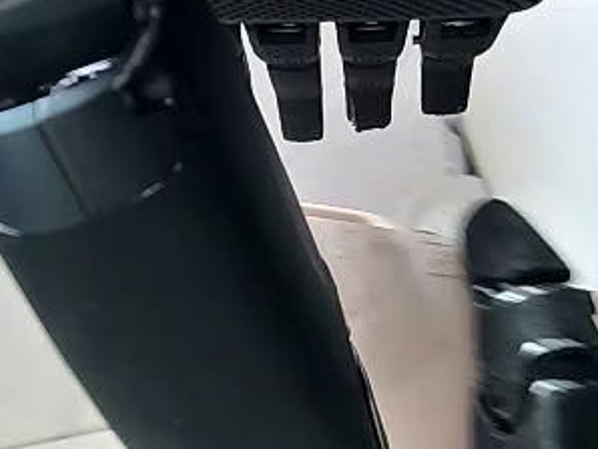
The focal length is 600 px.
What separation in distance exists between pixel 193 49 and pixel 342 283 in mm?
124

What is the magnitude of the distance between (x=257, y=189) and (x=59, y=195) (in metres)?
0.024

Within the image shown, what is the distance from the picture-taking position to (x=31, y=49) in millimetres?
60

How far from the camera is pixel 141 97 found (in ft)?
0.203

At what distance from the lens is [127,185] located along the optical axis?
0.065 m

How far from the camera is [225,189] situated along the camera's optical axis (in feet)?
0.236

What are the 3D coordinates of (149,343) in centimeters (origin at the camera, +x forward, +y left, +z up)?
(7.9, 1.9, -1.5)

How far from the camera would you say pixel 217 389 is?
85 mm

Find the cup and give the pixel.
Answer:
(386, 321)

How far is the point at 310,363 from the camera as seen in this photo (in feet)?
0.291

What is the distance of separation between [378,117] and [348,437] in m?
0.089

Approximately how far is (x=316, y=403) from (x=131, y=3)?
6.2cm

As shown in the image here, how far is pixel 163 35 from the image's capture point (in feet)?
0.202

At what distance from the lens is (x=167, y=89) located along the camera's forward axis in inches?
2.50

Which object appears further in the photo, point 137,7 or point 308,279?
point 308,279

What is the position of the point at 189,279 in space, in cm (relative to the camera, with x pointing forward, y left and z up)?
(7.4, 1.3, -0.7)

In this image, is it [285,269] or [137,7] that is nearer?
[137,7]
